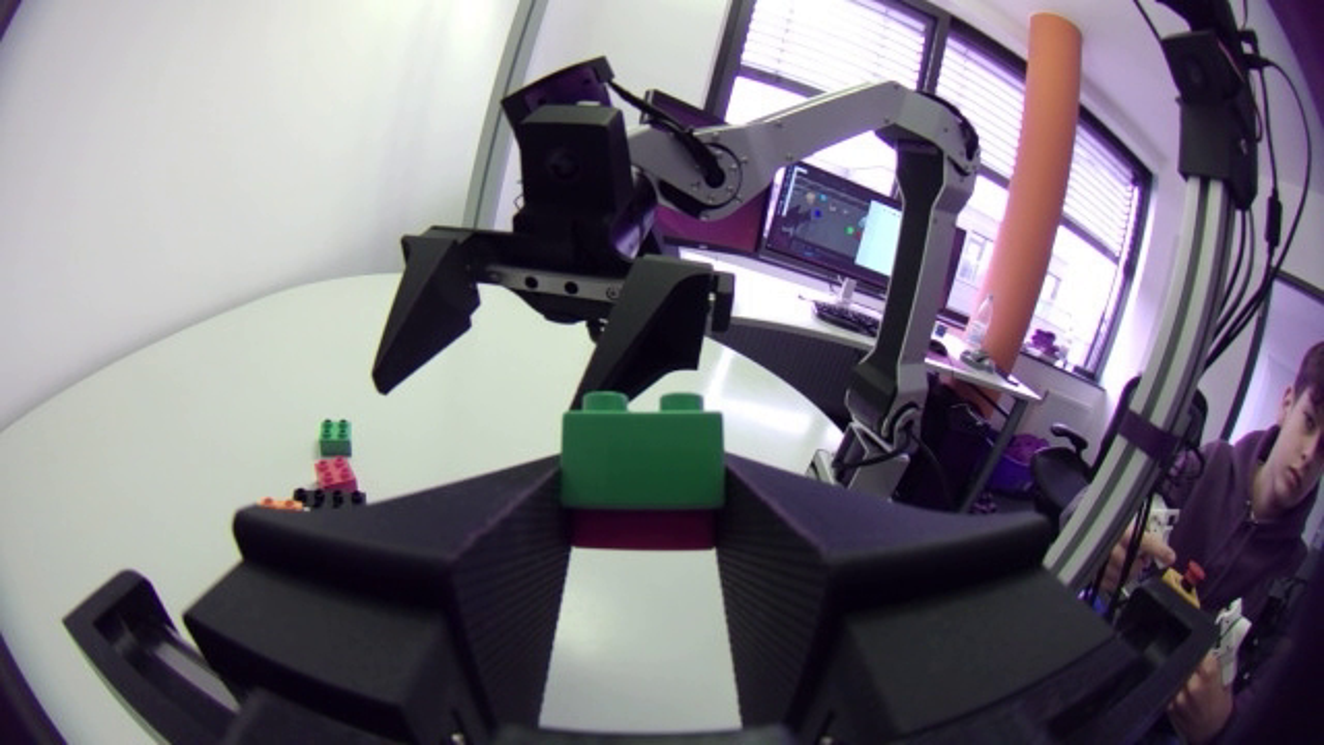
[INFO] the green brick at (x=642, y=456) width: 20 millimetres.
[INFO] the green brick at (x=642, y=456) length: 33 millimetres.
